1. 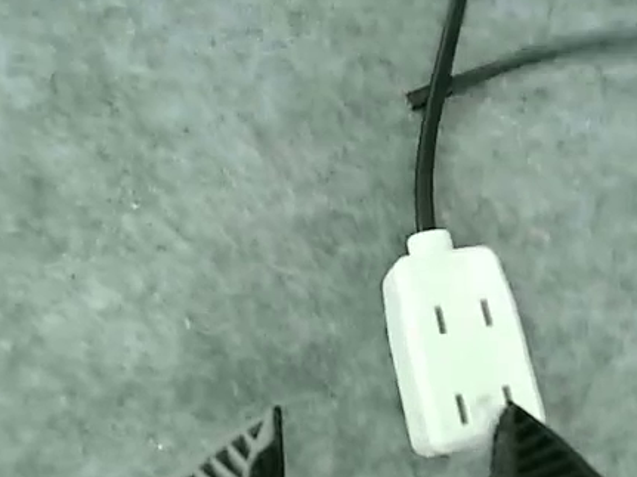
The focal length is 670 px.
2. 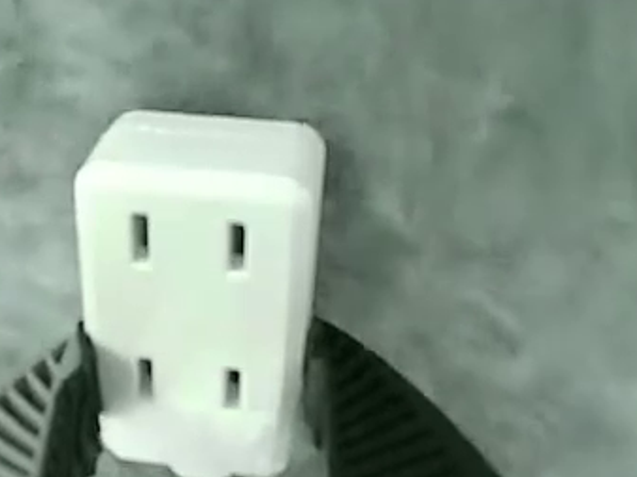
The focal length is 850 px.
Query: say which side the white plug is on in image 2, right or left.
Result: Left
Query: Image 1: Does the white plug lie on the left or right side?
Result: Right
